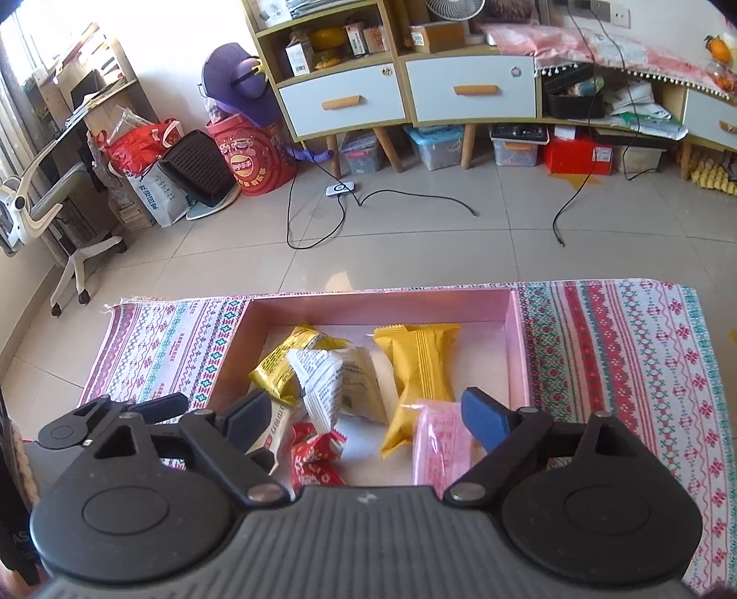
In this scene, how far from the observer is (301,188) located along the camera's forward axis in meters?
1.180

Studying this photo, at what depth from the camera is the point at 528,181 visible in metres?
0.923

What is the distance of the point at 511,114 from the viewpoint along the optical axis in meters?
0.812

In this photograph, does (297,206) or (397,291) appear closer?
(397,291)

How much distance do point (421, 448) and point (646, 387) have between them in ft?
0.705

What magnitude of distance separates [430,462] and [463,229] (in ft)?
2.585

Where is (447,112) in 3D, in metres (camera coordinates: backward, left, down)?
(-0.858, -0.239, -0.586)

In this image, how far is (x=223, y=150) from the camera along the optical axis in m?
1.122

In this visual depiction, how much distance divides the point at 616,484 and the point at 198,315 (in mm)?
445

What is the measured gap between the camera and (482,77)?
29.14 inches

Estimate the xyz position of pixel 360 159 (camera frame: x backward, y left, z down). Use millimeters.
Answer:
(-1086, 18, -525)

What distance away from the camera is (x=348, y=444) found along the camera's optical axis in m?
0.264

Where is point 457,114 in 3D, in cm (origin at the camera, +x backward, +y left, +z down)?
(-85.6, -26.9, -58.0)

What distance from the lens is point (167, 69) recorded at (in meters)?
1.008

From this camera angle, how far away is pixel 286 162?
3.971ft

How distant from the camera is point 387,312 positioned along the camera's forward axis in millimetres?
312

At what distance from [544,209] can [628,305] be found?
0.680 m

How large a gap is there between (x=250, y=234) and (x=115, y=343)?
751 millimetres

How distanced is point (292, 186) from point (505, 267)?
0.836 meters

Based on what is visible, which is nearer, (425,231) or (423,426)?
(423,426)

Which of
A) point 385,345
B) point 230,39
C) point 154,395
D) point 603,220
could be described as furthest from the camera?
point 230,39

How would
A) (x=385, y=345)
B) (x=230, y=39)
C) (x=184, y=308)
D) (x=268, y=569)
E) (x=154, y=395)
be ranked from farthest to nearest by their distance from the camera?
1. (x=230, y=39)
2. (x=184, y=308)
3. (x=154, y=395)
4. (x=385, y=345)
5. (x=268, y=569)

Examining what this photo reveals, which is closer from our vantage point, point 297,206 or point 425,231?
point 425,231
